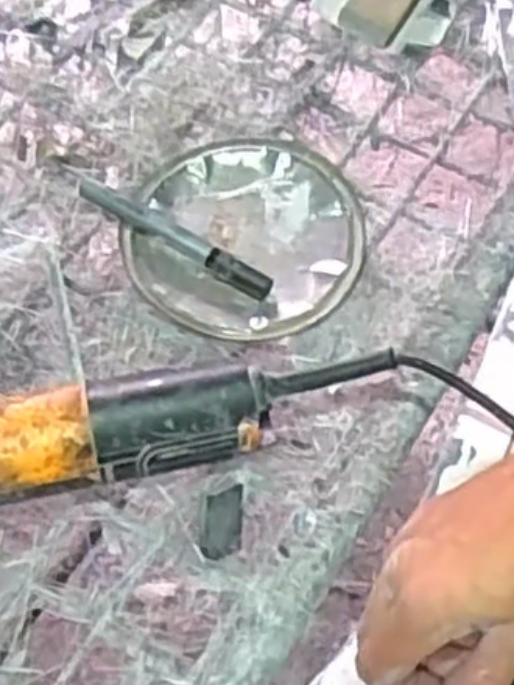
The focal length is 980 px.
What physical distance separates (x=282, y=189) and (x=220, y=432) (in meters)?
0.204

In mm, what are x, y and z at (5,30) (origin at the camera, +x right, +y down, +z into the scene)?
(-187, -233, 728)

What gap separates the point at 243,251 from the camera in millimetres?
632

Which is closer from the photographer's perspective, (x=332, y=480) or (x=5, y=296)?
(x=332, y=480)

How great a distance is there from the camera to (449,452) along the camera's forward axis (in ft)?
1.716

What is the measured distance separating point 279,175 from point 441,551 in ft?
1.064

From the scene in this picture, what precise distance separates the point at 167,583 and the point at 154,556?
0.016m

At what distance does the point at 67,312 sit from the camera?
1.962ft

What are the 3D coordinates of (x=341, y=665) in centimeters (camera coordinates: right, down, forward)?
(4.0, 15.4, 46.9)

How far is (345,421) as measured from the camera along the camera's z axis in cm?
56.8

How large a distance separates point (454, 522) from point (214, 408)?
0.506 ft

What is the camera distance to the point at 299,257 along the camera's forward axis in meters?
0.627

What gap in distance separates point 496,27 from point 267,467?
1.278 feet

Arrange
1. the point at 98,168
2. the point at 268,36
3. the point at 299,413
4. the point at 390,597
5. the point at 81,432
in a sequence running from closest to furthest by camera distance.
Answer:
the point at 390,597, the point at 81,432, the point at 299,413, the point at 98,168, the point at 268,36

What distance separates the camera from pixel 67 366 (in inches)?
23.31

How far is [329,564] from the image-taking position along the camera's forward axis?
20.74 inches

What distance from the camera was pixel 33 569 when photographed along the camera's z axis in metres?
0.532

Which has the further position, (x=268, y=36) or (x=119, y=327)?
(x=268, y=36)

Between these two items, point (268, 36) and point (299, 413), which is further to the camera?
point (268, 36)

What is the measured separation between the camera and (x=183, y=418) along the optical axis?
511 mm

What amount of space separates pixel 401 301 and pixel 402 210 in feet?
0.246

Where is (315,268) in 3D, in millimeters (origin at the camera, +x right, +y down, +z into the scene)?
(37, -47, 621)

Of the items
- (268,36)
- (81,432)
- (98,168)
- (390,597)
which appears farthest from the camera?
(268,36)
